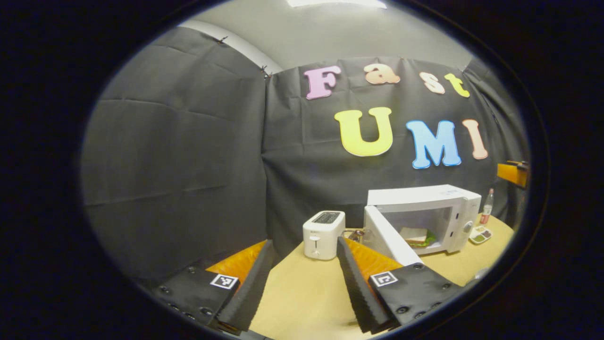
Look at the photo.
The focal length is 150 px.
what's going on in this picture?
a gripper with two black and orange fingers reaches toward a table with a toaster and a microwave, in front of a black curtain with colorful letters on it.

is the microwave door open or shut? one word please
open

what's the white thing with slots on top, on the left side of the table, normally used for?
it's used for toasting slices of bread.

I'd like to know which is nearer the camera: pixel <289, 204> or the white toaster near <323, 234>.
white toaster near <323, 234>

